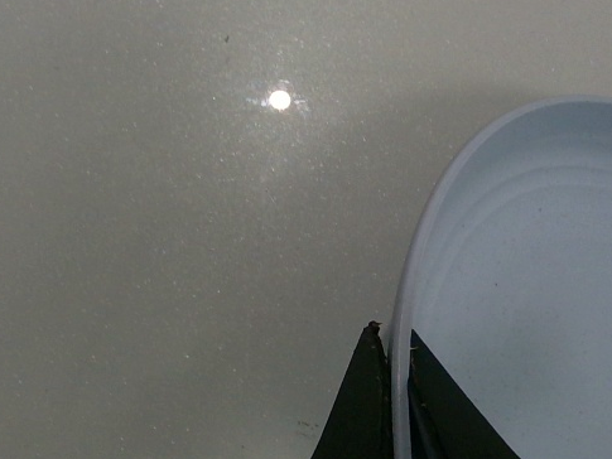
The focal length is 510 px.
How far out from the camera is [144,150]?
0.171 meters

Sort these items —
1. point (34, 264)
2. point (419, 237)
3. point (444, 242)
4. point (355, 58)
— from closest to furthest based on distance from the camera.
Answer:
point (419, 237)
point (444, 242)
point (34, 264)
point (355, 58)

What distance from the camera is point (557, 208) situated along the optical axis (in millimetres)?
148

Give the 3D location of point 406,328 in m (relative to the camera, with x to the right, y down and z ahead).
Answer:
(0.018, 0.018, 0.091)

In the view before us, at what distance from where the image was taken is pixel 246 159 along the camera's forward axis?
172 mm

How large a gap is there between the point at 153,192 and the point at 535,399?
12.9cm

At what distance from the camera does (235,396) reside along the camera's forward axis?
0.509ft

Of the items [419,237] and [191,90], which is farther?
[191,90]

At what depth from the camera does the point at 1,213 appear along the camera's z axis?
16.4 cm

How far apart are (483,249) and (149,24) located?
13.9 centimetres

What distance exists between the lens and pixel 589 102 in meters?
0.141

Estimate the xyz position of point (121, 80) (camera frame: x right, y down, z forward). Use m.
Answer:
(-0.064, -0.052, 0.176)

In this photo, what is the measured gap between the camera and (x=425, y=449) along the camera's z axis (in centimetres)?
7.4

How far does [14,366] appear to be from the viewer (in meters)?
0.154

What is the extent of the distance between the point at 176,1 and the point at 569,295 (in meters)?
0.166

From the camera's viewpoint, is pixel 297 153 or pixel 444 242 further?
pixel 297 153

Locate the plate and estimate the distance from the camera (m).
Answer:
[568, 313], 0.137 m

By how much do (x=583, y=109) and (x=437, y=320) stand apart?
0.254ft
